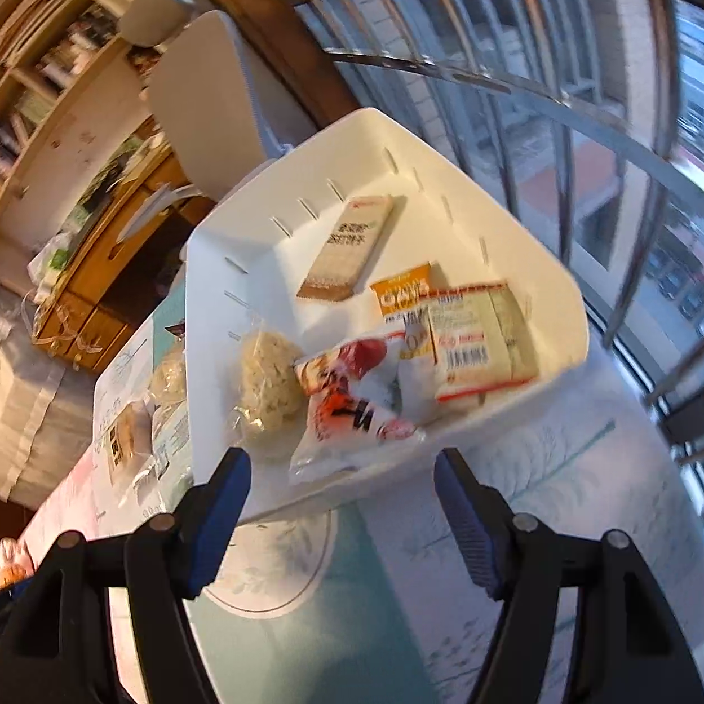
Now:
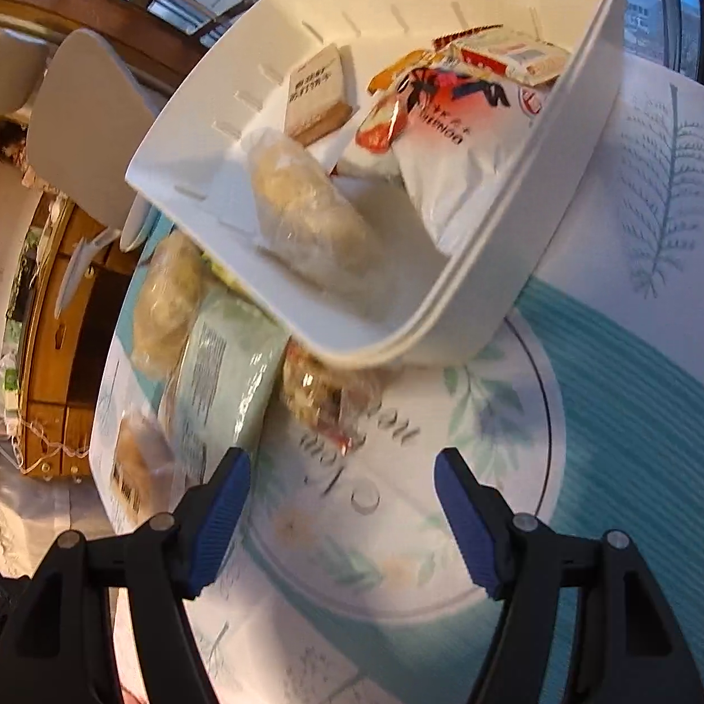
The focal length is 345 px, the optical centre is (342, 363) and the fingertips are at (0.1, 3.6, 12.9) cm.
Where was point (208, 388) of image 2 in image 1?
[181, 439]
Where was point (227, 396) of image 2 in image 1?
[189, 452]
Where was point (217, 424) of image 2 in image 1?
[179, 460]
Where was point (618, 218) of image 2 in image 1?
[423, 507]
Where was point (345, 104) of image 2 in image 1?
[350, 287]
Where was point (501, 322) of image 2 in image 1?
[326, 510]
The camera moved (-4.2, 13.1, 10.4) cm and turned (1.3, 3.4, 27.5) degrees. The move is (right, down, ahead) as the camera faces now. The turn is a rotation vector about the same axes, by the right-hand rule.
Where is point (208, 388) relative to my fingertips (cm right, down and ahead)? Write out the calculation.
Match in image 1: (181, 439)
Lens distortion: too large to triangulate
Depth ≈ 18.4 cm
Right of the camera ≈ -7.5 cm
Down from the camera ≈ 1.4 cm
Offset = (right, down, depth) − fingertips = (-7.5, 1.4, 18.4) − (0.1, 3.6, 12.9) = (-7.6, -2.2, 5.5) cm
Would closing now pinch that exact spot? no
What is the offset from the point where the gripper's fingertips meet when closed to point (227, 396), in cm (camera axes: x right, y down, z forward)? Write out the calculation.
Match in image 1: (189, 452)
Lens distortion: too large to triangulate
Depth ≈ 17.1 cm
Right of the camera ≈ -5.9 cm
Down from the camera ≈ 1.7 cm
Offset = (right, down, depth) − fingertips = (-5.9, 1.7, 17.1) − (0.1, 3.6, 12.9) = (-6.0, -1.9, 4.2) cm
Would closing now pinch that exact spot? no
